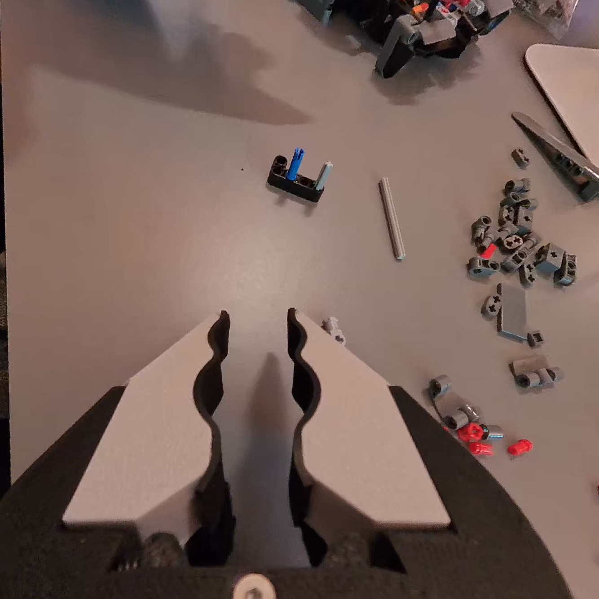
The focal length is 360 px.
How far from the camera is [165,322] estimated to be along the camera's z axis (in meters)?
0.16

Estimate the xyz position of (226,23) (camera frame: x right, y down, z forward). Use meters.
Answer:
(-0.051, -0.182, 0.268)

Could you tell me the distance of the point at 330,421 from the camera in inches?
3.21

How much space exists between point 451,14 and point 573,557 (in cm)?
33.3

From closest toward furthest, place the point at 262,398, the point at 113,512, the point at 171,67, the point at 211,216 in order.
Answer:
the point at 113,512 → the point at 262,398 → the point at 211,216 → the point at 171,67

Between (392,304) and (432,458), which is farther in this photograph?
(392,304)

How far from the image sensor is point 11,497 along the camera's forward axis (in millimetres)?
56

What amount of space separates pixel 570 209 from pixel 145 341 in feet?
0.98

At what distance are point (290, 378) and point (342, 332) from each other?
0.04m

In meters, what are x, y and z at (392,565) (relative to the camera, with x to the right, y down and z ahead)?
(0.016, 0.045, 0.057)

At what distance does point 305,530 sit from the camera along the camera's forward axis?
13.3cm

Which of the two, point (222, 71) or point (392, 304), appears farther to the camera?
point (222, 71)

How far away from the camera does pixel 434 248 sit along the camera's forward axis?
0.23 metres

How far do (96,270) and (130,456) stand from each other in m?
0.12

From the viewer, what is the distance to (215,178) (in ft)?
0.67

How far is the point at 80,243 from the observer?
0.16 m

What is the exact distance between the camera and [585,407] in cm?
20.7

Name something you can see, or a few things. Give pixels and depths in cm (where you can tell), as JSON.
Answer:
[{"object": "part-built model", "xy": [429, 5]}, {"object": "grey axle", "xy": [391, 218], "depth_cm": 22.4}, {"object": "grey pin", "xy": [325, 175], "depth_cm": 20.2}, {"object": "small light grey connector", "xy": [333, 330]}]
